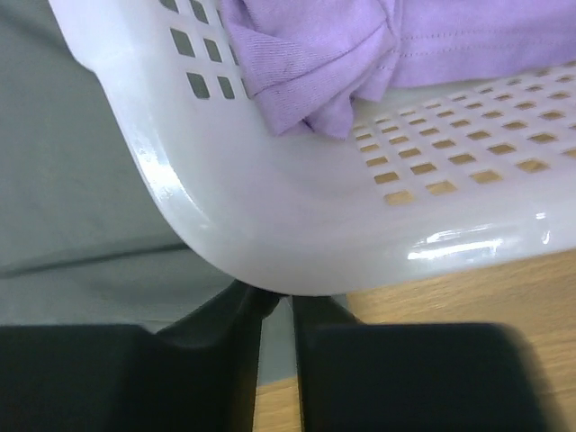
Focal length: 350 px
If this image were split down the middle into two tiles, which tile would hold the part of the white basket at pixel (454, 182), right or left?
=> right
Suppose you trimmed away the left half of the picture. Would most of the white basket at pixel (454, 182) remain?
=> yes
